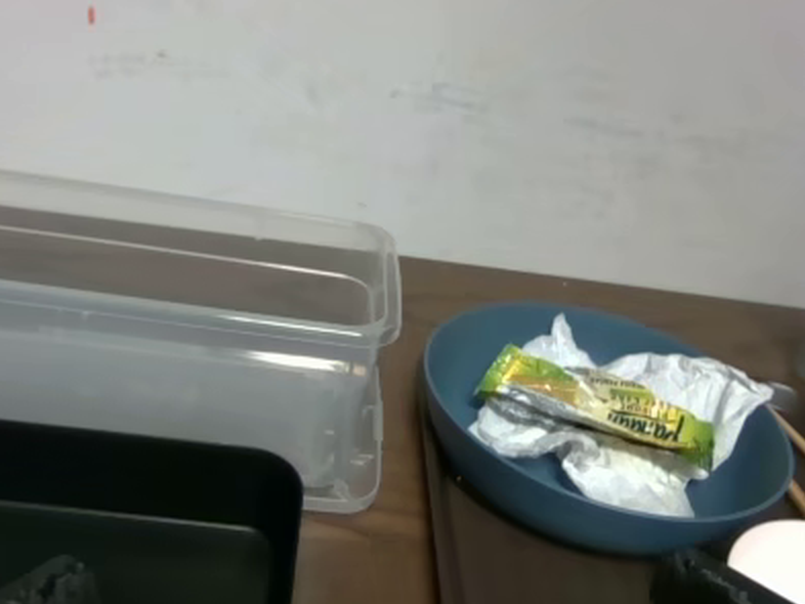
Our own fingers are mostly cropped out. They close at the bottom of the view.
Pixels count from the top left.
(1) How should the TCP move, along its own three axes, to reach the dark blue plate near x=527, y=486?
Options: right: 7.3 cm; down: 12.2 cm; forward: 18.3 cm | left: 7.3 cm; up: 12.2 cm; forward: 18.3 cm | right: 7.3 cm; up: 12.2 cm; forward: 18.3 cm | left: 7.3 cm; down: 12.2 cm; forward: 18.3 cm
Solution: right: 7.3 cm; down: 12.2 cm; forward: 18.3 cm
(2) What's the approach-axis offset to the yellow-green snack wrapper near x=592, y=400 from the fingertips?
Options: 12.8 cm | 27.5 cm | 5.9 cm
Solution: 27.5 cm
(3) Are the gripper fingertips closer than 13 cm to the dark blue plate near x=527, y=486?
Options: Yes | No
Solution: No
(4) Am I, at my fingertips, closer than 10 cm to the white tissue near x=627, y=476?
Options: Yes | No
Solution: No
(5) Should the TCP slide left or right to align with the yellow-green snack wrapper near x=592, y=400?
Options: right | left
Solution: right
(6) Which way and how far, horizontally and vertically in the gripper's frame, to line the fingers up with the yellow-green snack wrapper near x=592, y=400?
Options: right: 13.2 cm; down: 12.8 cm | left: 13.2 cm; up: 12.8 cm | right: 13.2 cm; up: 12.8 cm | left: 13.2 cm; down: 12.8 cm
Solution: right: 13.2 cm; down: 12.8 cm
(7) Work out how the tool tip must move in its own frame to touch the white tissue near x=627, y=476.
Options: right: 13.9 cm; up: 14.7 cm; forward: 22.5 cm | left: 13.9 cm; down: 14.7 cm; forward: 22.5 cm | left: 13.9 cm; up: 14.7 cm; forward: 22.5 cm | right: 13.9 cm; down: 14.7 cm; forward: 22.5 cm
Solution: right: 13.9 cm; down: 14.7 cm; forward: 22.5 cm
